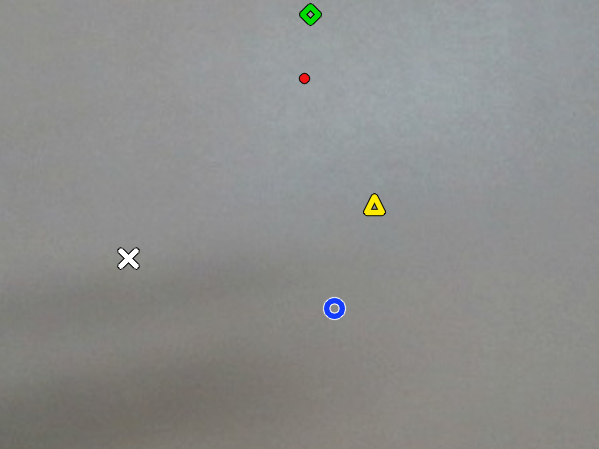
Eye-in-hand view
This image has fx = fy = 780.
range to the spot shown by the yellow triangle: 61 centimeters
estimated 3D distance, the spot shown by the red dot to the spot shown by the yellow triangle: 11 centimeters
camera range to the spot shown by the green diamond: 60 centimeters
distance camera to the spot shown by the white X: 61 centimeters
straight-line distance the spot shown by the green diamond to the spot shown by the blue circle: 23 centimeters
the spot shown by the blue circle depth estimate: 61 centimeters
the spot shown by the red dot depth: 60 centimeters
